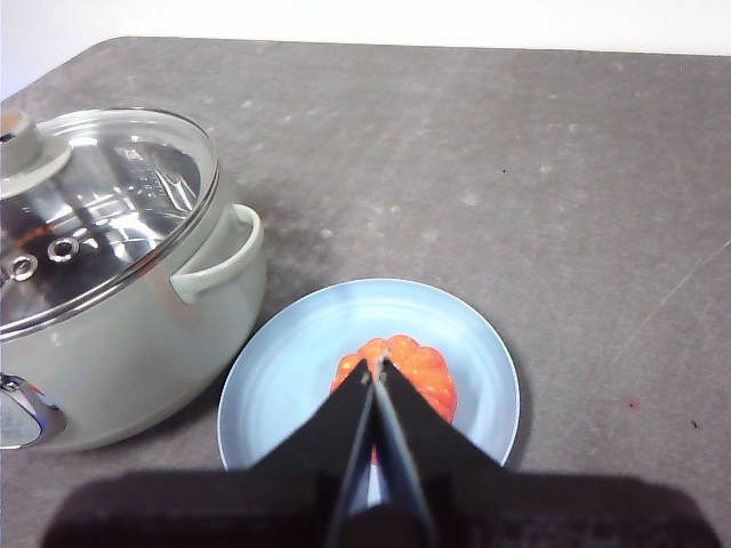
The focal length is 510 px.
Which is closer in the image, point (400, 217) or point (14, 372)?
point (14, 372)

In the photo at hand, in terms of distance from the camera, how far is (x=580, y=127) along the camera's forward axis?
565mm

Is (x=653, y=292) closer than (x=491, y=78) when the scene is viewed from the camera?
Yes

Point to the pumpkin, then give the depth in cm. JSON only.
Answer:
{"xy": [426, 370], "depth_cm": 31.2}

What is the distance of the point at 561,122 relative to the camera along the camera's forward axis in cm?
57.7

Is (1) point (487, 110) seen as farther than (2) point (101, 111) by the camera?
Yes

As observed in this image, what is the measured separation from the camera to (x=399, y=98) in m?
0.661

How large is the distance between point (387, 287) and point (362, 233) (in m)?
0.097

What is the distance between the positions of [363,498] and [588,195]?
445 mm

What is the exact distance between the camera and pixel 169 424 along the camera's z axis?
1.220 feet

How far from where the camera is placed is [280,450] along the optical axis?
0.084 meters

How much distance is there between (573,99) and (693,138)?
0.455 ft

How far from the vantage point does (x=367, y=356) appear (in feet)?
1.053

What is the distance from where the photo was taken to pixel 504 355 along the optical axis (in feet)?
1.149

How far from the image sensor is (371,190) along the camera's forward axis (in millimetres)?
536

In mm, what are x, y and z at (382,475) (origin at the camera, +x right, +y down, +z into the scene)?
(2, 43, 108)

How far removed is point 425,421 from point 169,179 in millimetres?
378

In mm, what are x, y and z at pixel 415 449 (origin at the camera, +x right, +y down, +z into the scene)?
(7, 29, 85)
